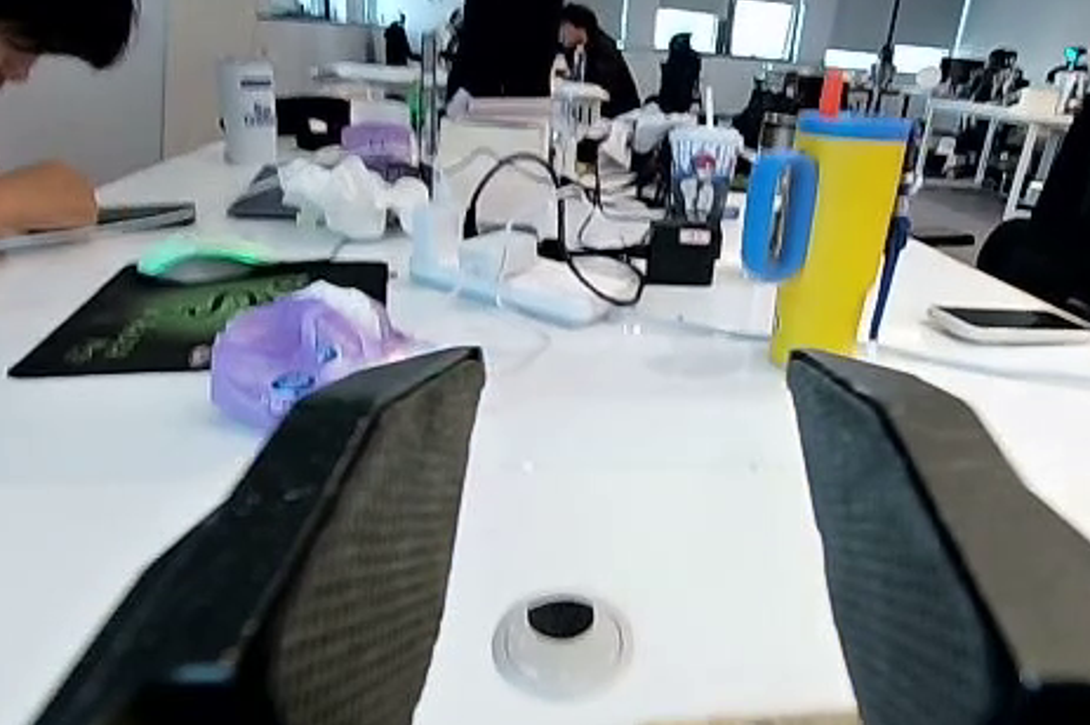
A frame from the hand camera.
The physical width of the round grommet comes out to 0.057m.
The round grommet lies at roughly 0.299m from the camera.
